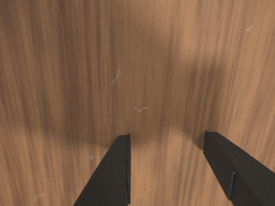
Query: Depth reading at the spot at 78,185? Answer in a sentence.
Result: Relative to the camera, the spot at 78,185 sits at a depth of 13 centimeters.
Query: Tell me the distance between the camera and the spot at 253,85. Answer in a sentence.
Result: In this image, the depth of the spot at 253,85 is roughly 11 centimeters.
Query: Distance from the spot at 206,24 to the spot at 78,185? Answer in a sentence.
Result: The spot at 78,185 and the spot at 206,24 are 12 centimeters apart.
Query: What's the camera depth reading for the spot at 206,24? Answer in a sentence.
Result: As far as I can tell, the spot at 206,24 is 10 centimeters from the camera.
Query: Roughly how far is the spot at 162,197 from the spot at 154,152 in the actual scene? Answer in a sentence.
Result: From the spot at 162,197 to the spot at 154,152 it is 4 centimeters.
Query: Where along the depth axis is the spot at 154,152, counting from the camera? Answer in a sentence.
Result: From the viewpoint of this photo, the spot at 154,152 is 12 centimeters away.
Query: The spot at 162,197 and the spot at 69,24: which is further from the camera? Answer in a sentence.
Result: Of the spot at 162,197 and the spot at 69,24, the more distant from the viewpoint is the spot at 162,197.
